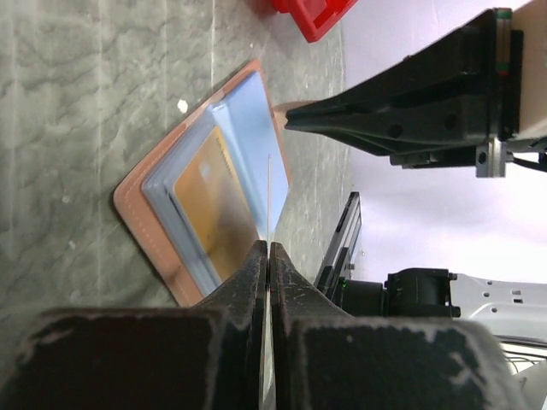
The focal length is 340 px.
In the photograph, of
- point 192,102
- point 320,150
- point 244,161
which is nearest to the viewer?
point 192,102

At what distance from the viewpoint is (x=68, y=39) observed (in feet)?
0.353

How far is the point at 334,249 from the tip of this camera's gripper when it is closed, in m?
0.357

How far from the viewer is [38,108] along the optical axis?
9.9cm

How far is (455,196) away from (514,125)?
543mm

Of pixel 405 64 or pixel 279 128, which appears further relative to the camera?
pixel 279 128

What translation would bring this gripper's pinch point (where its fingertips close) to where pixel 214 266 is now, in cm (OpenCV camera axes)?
(-3.0, 1.1, 1.8)

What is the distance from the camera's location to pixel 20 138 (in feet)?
0.310

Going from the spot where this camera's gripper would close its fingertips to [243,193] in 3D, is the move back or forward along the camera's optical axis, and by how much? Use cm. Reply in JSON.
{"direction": "forward", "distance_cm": 5.1}

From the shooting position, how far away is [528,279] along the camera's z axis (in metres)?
0.661

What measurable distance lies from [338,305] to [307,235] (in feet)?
0.441

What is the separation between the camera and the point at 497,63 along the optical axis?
151mm

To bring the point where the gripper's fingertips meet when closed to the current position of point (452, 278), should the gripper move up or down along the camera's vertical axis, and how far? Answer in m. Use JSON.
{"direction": "down", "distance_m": 0.069}

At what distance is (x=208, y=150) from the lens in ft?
0.531

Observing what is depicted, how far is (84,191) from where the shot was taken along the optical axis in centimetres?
11.4

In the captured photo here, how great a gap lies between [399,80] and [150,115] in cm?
13.3

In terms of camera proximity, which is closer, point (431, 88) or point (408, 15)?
point (431, 88)

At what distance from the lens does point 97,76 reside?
11.8 centimetres

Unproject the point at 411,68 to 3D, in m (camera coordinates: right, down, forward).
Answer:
(0.075, -0.075, 0.179)

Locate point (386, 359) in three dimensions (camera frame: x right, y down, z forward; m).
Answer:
(0.011, 0.014, 0.031)

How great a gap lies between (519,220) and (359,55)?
0.426 meters

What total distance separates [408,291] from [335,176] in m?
0.189

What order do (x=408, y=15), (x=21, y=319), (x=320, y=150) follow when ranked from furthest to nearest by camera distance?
1. (x=408, y=15)
2. (x=320, y=150)
3. (x=21, y=319)

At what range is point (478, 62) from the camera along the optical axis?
0.154 m

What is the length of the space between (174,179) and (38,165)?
49mm

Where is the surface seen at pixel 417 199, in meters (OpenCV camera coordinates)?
(0.292, -0.016, 0.672)

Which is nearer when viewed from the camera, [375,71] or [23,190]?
[23,190]
